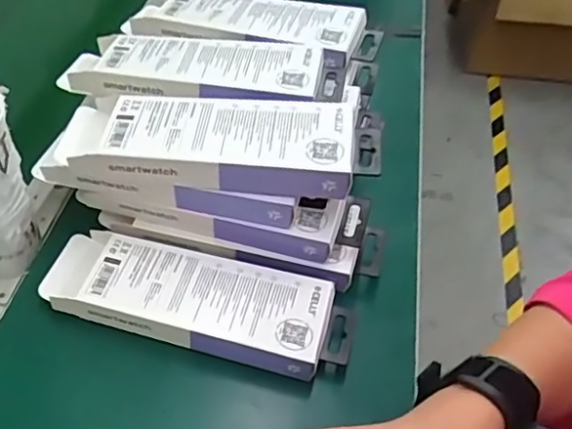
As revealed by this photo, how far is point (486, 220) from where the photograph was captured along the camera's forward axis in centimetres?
160.6

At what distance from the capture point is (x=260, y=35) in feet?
1.71

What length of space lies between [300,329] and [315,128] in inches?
5.41

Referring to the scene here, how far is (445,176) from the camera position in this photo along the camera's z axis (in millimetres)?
1700

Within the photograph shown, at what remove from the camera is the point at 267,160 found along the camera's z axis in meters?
0.40

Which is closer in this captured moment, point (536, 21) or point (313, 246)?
point (313, 246)

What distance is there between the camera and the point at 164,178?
405 mm

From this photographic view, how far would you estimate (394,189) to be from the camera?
54.8cm

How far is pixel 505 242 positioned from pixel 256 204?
1.27 meters

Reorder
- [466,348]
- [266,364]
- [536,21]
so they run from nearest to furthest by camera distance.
[266,364] < [466,348] < [536,21]

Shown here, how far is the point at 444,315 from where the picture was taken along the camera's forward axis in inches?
55.08

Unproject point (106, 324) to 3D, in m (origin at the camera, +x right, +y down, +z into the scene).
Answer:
(-0.130, 0.080, 0.404)

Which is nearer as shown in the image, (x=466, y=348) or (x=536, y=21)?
(x=466, y=348)

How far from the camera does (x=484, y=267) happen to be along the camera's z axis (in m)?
1.50

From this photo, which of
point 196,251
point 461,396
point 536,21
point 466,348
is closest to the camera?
point 461,396

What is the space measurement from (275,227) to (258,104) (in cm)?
8.9

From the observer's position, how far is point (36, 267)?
0.43 meters

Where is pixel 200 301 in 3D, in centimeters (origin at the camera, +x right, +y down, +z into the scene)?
(-6.0, 6.1, 40.1)

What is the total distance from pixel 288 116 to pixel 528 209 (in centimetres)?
136.8

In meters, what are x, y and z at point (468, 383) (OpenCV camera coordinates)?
(0.090, 0.085, 0.304)

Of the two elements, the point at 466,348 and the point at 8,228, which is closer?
the point at 8,228

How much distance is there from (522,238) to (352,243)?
1.25 metres

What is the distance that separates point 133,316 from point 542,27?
1735 millimetres
